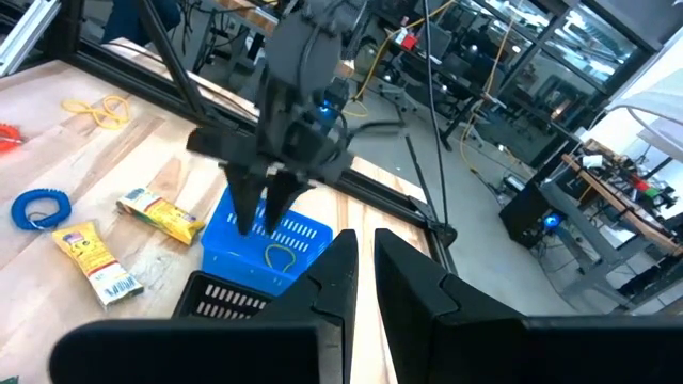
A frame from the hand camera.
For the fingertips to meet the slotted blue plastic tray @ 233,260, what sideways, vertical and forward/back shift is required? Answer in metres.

left 0.122 m, down 0.141 m, forward 0.216 m

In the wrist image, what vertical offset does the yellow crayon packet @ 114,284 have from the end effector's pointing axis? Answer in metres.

down 0.136 m

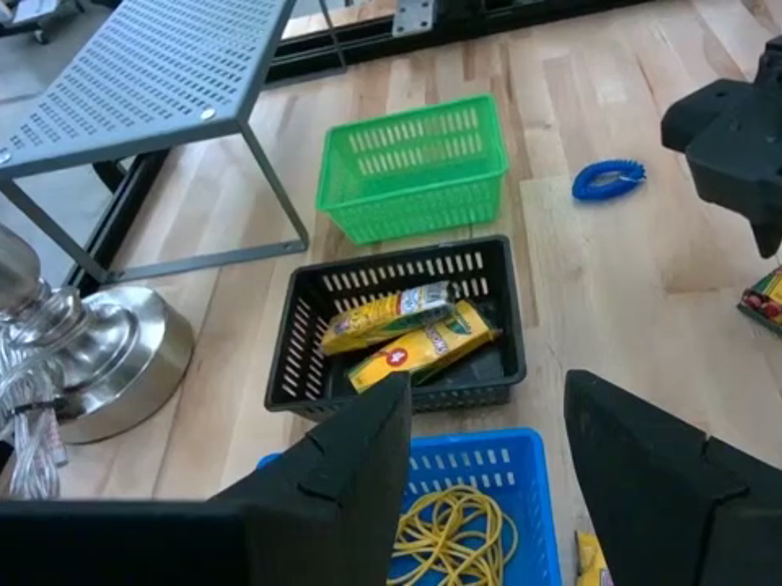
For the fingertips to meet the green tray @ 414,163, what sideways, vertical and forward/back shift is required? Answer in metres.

left 0.038 m, up 0.005 m, forward 0.411 m

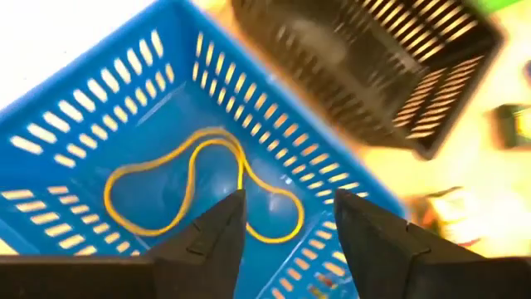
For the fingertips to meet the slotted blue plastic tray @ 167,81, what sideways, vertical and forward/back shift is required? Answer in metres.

left 0.069 m, up 0.041 m, forward 0.063 m

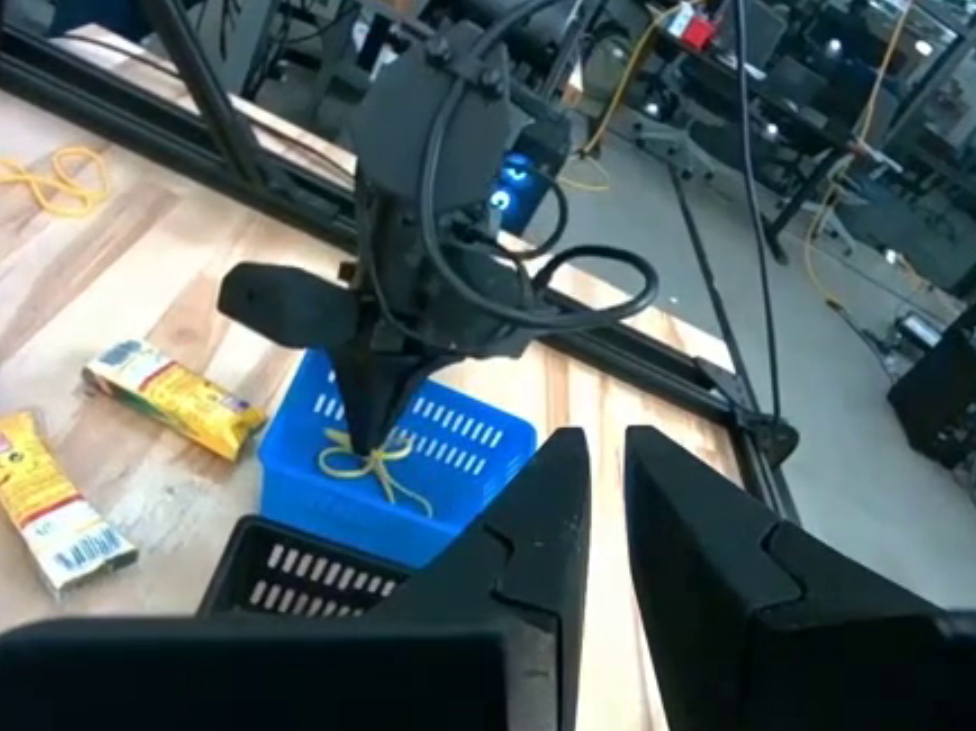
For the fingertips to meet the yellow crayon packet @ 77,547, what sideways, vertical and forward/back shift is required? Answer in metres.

left 0.216 m, down 0.138 m, forward 0.167 m

